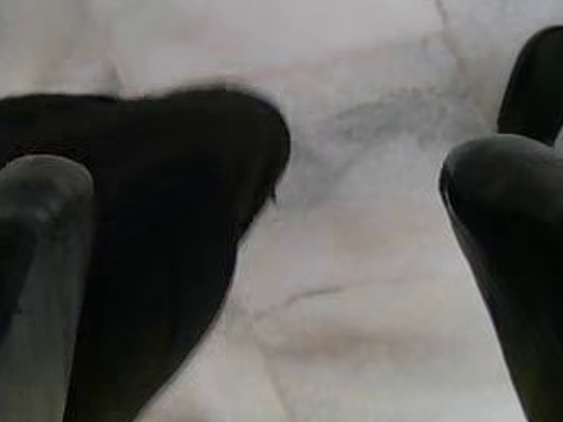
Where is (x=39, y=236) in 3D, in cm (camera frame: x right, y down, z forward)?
(-2.6, 0.3, 7.5)

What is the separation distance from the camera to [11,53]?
2.199ft

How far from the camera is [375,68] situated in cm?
61.6

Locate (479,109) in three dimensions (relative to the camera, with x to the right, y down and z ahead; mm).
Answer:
(173, -90, 611)

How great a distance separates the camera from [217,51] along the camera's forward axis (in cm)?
63.4

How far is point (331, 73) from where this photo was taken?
0.623 m

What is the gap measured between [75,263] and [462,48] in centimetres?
56.5

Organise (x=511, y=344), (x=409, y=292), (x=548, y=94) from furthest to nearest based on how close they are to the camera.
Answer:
(x=409, y=292) > (x=548, y=94) > (x=511, y=344)

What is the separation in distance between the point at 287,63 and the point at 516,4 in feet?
0.664

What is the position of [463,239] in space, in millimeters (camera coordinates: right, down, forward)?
(26, 4, 101)

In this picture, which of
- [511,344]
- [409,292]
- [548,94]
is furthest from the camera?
[409,292]

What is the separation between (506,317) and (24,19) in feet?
2.193

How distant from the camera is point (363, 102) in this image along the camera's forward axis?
62.5 centimetres

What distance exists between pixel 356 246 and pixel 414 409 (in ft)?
0.544

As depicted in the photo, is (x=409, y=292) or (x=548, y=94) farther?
(x=409, y=292)

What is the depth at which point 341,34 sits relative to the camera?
613mm

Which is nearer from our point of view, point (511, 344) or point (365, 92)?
point (511, 344)

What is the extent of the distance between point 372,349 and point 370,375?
0.084 ft

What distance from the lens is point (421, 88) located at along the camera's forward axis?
2.017 ft

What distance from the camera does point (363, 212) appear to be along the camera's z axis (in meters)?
0.648

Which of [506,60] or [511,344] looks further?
[506,60]

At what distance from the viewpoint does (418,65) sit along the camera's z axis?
61.0 centimetres

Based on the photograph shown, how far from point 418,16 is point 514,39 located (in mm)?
84
